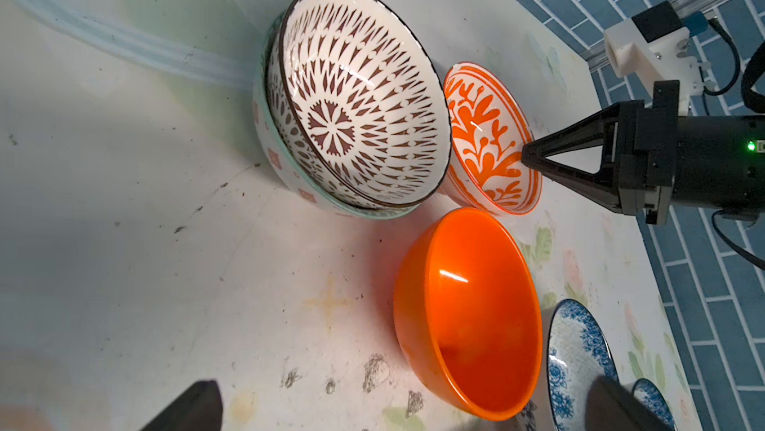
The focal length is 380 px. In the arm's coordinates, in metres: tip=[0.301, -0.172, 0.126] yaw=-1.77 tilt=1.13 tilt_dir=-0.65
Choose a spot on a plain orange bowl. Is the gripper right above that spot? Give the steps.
Plain orange bowl: at (467, 313)
Spot straight below the gripper: (223, 384)
Gap right in the picture ≈ 0.150 m
Gap up in the picture ≈ 0.040 m
Picture right, in the arm's axes = (cos(yaw), sin(yaw)) = (cos(-1.77), sin(-1.77)) = (-0.198, -0.980)
Picture up, in the arm's axes = (-sin(yaw), cos(yaw)) = (0.980, -0.198)
Move = gap right × picture right + gap up × picture up = 0.150 × (-0.198, -0.980) + 0.040 × (0.980, -0.198) = (0.009, -0.155) m
Target = tip + move = (0.301, -0.172) + (0.009, -0.155) = (0.310, -0.327) m
Distance to move = √(0.009² + (-0.155)²) = 0.155 m
Lined up (within 0.02 m)? 0.155 ≥ 0.02, so no
